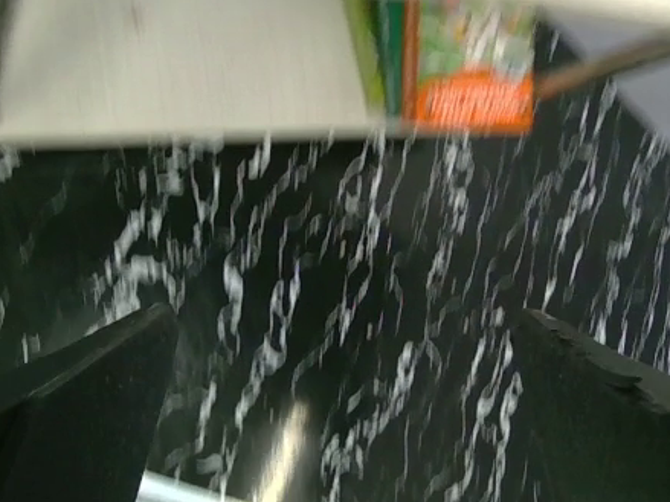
Camera-to-shelf located at (167, 67) range in inches? Tell me briefly.
Estimated at 17.8 in.
Camera-to-spot at pixel (399, 102) range in inches? Tell me briefly.
Estimated at 20.1 in.
Camera-to-spot at pixel (544, 269) range in inches? Tell me briefly.
Estimated at 30.1 in.
Camera-to-spot at pixel (347, 130) range in inches? Tell me briefly.
Estimated at 21.2 in.
Camera-to-spot at pixel (170, 287) range in inches? Tell me briefly.
Estimated at 20.2 in.
